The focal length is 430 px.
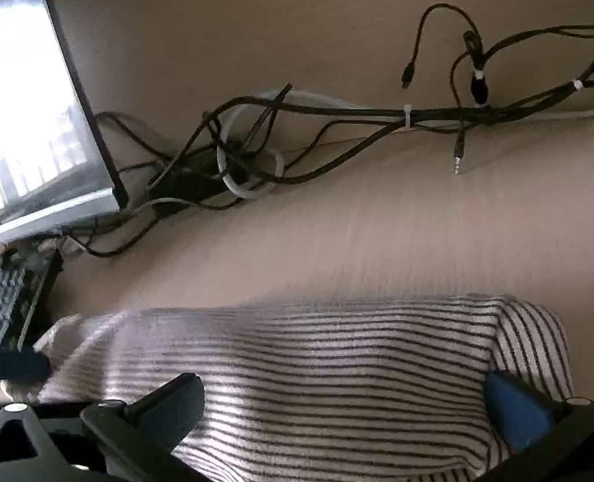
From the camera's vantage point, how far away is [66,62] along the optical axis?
224 millimetres

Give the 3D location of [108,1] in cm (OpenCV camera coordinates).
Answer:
(-21.7, -27.1, 39.9)

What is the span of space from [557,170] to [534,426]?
9.90 inches

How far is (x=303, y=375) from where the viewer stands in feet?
0.471

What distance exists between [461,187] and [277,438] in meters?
0.234

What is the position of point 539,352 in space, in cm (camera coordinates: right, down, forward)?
(7.6, 3.5, 11.8)

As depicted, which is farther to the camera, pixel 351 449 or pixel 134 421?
pixel 351 449

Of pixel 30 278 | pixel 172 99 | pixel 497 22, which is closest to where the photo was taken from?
pixel 497 22

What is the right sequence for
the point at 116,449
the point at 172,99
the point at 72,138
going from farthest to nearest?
the point at 172,99 → the point at 72,138 → the point at 116,449

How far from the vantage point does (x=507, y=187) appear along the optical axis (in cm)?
28.1

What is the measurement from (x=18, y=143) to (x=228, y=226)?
19.7 centimetres

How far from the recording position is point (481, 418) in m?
0.113

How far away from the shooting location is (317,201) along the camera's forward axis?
0.356 meters

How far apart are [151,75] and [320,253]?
0.305 m

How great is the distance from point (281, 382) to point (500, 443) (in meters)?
0.076

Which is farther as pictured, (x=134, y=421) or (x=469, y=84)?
(x=469, y=84)

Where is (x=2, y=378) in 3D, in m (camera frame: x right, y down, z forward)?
(-0.163, 0.069, 0.187)

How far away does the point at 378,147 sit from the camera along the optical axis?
392mm

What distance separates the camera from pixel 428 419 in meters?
0.121

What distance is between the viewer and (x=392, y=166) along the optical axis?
0.355m

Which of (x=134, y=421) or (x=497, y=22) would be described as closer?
(x=134, y=421)

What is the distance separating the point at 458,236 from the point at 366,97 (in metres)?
0.175

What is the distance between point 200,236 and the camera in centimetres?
38.7
